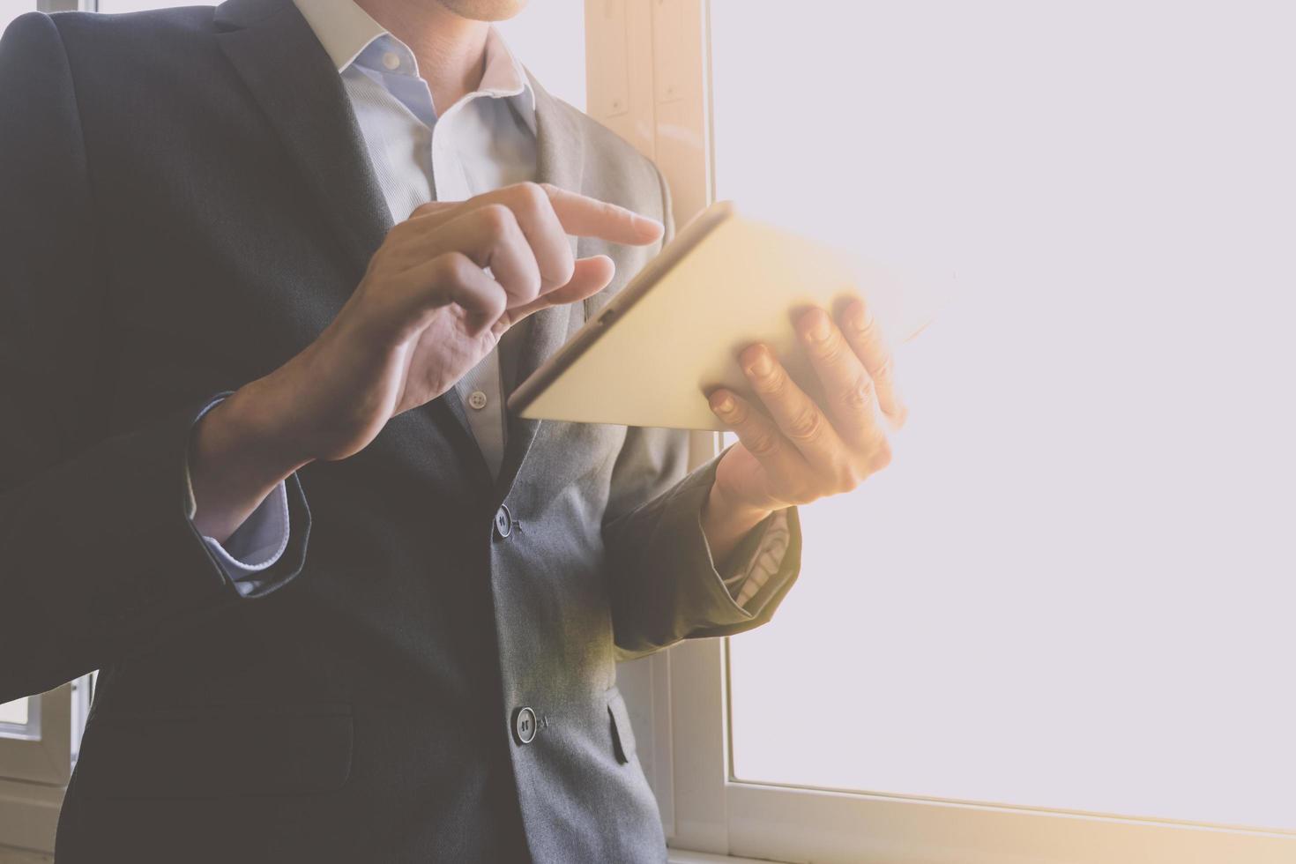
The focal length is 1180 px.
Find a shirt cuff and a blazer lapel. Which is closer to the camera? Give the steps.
Shirt cuff: at (249, 534), depth: about 56.3 cm
Blazer lapel: at (557, 317), depth: about 70.2 cm
Depths: 56.3 < 70.2
Closer to the camera: shirt cuff
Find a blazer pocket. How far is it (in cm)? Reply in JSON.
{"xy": [217, 751], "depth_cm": 58.1}
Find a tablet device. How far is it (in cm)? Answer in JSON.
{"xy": [706, 325], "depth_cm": 55.3}
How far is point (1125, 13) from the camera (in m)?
0.762
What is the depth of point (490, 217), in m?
0.484
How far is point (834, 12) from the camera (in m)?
0.858
